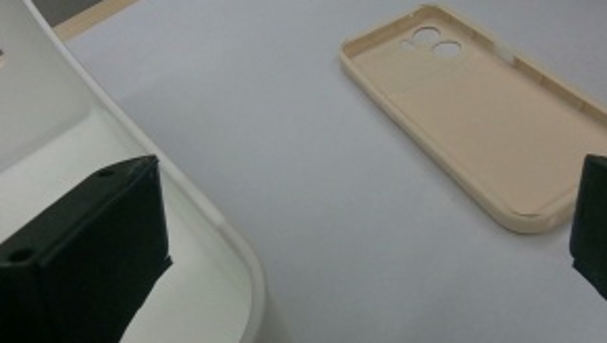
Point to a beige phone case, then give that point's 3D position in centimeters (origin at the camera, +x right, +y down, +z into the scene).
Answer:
(489, 113), at (10.2, -3.2, 23.8)

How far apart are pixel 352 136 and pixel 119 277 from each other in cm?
18.5

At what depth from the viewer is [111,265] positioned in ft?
0.25

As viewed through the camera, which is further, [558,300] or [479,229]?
[479,229]

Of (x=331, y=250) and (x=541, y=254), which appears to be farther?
(x=331, y=250)

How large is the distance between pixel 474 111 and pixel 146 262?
0.20m

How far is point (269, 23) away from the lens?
349mm

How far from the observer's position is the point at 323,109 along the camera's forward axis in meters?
0.27

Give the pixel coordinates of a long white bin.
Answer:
(48,194)

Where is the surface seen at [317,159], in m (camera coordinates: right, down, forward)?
(0.008, -0.007, 0.246)

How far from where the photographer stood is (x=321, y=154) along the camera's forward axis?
0.25 m

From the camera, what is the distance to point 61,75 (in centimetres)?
28.7

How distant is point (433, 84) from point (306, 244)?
0.12 m

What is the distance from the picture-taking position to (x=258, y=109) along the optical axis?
0.28 m

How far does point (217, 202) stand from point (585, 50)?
0.758 feet

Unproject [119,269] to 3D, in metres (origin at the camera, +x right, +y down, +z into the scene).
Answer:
(-0.031, 0.016, 0.079)

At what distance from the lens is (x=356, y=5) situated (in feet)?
1.12

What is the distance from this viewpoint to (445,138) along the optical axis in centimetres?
23.4

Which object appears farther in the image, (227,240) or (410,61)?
(410,61)
